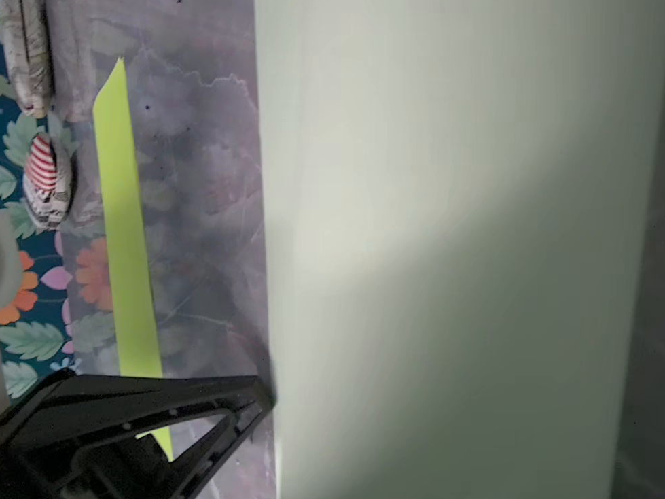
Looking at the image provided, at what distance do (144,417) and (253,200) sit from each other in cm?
8.5

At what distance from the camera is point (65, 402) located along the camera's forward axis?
18.1 centimetres

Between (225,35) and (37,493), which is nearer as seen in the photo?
(37,493)

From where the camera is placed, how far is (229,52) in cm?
20.3

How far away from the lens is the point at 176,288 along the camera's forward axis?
0.280 metres

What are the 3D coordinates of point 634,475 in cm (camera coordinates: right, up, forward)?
(5.6, -3.9, 7.5)

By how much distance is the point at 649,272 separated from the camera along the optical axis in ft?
0.238

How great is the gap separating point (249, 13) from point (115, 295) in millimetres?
288

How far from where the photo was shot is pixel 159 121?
28.5cm

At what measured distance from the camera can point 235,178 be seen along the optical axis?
20.5 cm

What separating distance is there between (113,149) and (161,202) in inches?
4.71

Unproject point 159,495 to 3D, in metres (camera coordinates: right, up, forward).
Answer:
(-0.065, -0.088, 0.183)

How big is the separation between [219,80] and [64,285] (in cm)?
64.4

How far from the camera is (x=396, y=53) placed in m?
0.066

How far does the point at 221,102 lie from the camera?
0.697 ft

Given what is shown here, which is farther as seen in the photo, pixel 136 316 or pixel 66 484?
pixel 136 316

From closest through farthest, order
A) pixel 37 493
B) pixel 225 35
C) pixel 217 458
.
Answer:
pixel 37 493 < pixel 217 458 < pixel 225 35

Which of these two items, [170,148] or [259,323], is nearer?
[259,323]

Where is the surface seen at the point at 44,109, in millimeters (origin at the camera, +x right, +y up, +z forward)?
(-335, 153, 618)

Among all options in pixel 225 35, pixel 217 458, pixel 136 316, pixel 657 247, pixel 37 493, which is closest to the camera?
pixel 657 247

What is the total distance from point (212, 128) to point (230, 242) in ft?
0.165

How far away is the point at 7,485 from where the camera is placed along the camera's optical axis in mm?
153

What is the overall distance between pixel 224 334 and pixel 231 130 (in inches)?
3.43
